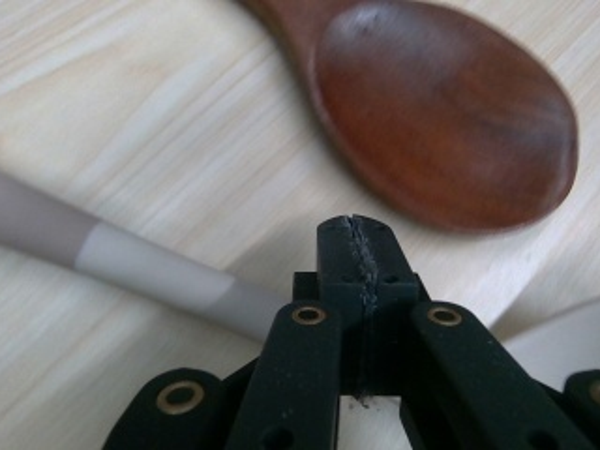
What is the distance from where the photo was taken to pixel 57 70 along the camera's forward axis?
0.430 ft

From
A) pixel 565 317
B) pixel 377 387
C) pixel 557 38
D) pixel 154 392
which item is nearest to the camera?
pixel 154 392

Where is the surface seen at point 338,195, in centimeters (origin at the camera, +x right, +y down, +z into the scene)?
(1.2, -0.9, 12.9)

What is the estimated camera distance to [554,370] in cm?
10.0

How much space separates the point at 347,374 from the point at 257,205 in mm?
62

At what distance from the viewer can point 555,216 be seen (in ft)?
0.446

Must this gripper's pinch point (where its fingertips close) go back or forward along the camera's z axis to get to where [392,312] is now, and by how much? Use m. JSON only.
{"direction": "back", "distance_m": 0.035}

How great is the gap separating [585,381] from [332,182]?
0.087m

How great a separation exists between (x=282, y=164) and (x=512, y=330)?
89mm

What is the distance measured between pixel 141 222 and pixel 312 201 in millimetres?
51

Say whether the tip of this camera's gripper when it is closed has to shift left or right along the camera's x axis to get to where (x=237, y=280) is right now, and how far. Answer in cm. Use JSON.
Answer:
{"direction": "left", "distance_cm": 3.2}

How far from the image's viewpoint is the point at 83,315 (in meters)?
0.114

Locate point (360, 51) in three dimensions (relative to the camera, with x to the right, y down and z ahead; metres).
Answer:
(0.019, -0.055, 0.127)

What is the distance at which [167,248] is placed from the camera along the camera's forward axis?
12.0 cm

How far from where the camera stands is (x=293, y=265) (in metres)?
0.122

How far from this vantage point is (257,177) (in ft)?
0.421

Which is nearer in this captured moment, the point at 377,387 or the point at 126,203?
the point at 377,387

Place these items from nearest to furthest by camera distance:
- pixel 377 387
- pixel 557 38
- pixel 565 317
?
pixel 377 387, pixel 565 317, pixel 557 38

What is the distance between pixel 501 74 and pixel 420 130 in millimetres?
36

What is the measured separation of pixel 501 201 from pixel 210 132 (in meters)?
0.094

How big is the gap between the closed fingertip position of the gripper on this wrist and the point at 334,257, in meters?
0.027

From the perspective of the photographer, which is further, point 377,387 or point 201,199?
point 201,199

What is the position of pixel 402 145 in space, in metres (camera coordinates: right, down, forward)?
(0.032, -0.025, 0.125)

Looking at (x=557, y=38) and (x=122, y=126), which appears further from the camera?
(x=557, y=38)

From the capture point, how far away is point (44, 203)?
112mm

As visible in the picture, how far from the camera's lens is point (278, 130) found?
0.133 meters

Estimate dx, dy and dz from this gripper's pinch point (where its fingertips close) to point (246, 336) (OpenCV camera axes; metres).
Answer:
(-0.029, 0.024, 0.001)
